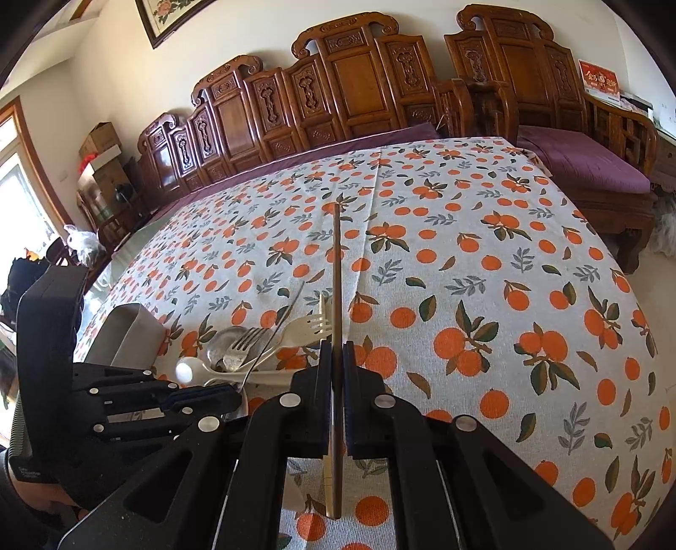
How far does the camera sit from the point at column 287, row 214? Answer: Somewhere near 42 centimetres.
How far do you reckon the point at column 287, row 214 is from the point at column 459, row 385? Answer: Close to 36 centimetres.
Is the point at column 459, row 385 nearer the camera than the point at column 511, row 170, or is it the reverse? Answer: The point at column 459, row 385 is closer.
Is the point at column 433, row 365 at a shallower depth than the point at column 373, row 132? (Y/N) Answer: Y
